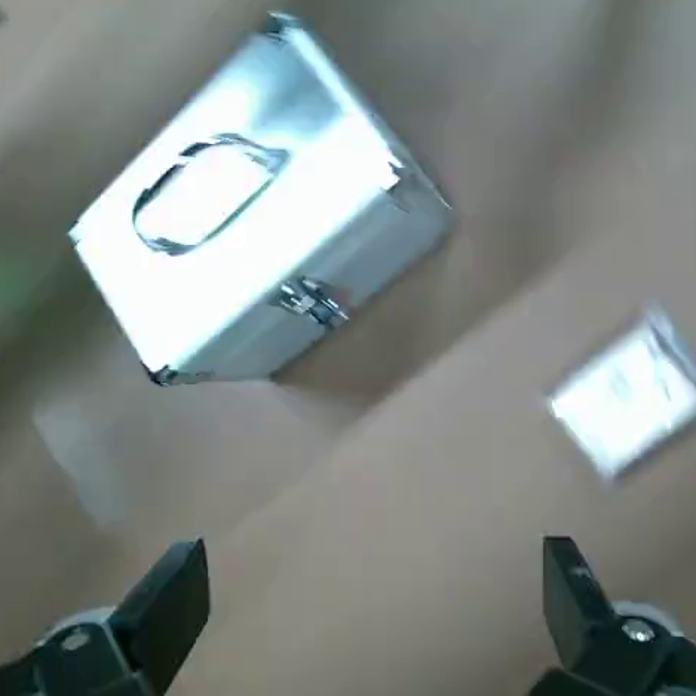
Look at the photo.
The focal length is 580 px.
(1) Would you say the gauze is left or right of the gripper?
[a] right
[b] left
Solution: [a]
